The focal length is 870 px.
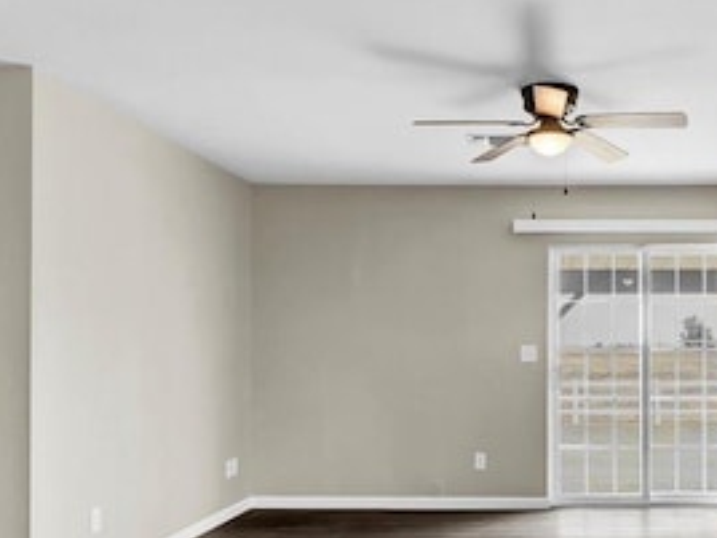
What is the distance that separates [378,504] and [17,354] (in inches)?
126

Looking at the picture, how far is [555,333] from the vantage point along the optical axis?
656 cm

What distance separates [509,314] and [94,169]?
311cm

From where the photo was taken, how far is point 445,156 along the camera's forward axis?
570cm

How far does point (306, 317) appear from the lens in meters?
6.90

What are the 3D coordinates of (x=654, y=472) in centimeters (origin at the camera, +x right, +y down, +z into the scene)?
(228, 158, 639)

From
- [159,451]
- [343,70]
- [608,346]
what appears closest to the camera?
[343,70]

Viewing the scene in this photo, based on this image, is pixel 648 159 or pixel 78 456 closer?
pixel 78 456

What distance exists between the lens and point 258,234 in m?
7.03

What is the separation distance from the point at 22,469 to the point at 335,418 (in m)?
2.86

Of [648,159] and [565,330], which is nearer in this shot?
[648,159]

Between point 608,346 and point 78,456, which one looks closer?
point 78,456

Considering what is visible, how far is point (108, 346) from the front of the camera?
491 cm

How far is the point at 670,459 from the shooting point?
6.39 m

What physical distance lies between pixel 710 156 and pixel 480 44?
247 cm

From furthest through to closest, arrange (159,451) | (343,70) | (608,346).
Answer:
(608,346), (159,451), (343,70)

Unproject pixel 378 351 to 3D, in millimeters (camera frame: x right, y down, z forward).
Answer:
(175, 642, 6777)

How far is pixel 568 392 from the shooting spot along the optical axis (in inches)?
258

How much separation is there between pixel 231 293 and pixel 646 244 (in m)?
3.11

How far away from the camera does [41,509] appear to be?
4322 mm

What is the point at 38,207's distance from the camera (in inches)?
173

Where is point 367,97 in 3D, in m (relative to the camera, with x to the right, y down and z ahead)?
(0.07, -0.85, 4.54)

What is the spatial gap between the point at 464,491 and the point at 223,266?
241 centimetres
